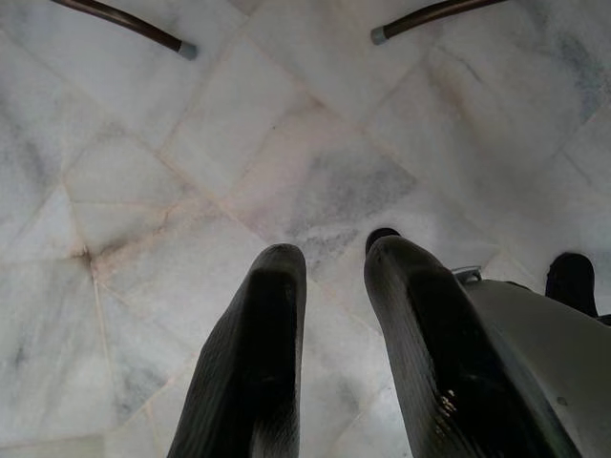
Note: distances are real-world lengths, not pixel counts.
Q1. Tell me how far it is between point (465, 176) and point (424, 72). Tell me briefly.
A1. Straight line: 7.7 inches.

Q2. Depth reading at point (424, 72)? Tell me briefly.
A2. Maybe 26.5 inches.

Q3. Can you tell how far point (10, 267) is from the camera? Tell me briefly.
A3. That's 28.0 inches.

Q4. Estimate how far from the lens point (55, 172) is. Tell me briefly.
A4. Roughly 27.8 inches.

